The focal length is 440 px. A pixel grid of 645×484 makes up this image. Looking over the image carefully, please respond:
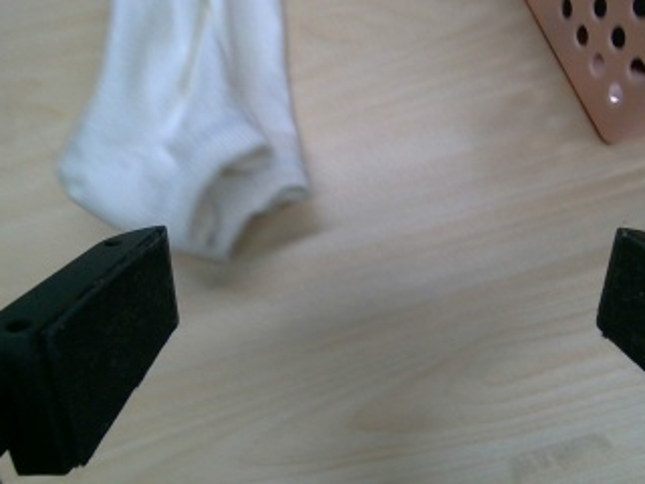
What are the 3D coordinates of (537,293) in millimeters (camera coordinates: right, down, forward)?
(88, 21, 172)

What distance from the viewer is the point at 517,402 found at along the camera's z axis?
0.530 feet

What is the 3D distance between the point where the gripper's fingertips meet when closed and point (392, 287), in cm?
7.0

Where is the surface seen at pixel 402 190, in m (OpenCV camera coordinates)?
(0.035, -0.022, 0.189)

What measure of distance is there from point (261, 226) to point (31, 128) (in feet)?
0.399

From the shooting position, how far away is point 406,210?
186mm

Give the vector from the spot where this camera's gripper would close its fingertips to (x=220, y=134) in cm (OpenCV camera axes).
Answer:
(-5.3, -3.9, 4.1)

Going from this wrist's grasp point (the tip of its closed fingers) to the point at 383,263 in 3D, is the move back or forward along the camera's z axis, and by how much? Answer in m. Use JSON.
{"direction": "forward", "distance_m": 0.071}

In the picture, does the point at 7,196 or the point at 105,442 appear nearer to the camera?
the point at 105,442

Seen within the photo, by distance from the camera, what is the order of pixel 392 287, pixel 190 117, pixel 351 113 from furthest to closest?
pixel 351 113, pixel 392 287, pixel 190 117

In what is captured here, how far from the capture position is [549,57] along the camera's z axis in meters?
0.200

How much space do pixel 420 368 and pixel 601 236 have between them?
0.311 feet

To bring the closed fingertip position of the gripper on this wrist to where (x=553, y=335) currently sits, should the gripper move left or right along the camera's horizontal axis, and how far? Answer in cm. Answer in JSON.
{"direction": "right", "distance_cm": 7.3}

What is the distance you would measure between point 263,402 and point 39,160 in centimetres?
15.0

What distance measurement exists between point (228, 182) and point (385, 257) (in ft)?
0.228

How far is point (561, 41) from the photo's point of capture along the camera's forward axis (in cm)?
18.9

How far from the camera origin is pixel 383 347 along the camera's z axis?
172 millimetres

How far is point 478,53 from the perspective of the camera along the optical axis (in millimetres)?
204

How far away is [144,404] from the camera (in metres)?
0.175

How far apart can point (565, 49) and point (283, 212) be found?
147 millimetres

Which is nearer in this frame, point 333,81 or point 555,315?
point 555,315

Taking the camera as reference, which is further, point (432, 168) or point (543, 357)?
point (432, 168)

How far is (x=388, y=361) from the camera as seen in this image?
6.71 inches

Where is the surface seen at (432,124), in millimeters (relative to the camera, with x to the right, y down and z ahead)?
(50, -54, 196)

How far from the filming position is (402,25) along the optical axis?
0.213 m

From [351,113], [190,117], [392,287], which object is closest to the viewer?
[190,117]
